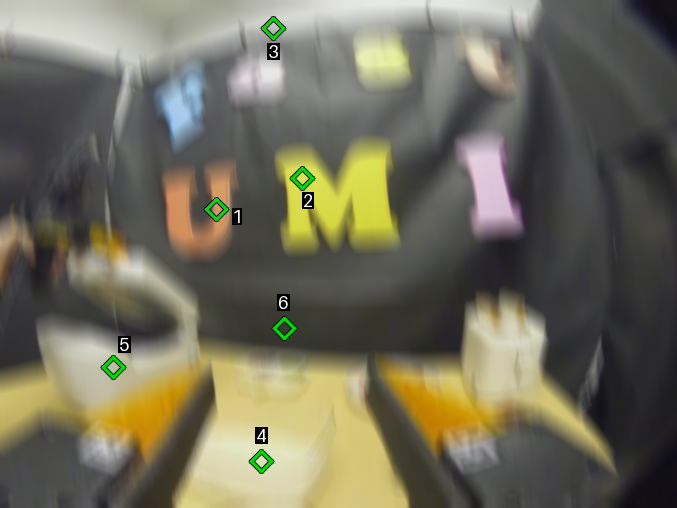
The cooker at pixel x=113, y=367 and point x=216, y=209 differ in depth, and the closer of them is the cooker at pixel x=113, y=367.
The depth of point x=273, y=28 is 107 cm.
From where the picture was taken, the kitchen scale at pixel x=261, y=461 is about 32 cm away.
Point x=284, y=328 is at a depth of 93 cm.
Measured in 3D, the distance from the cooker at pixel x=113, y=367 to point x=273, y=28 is 163 cm.
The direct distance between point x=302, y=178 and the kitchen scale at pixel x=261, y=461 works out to 86 cm.
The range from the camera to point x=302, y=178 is 93 cm.
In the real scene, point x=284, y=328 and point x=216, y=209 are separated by 51 cm, point to point.
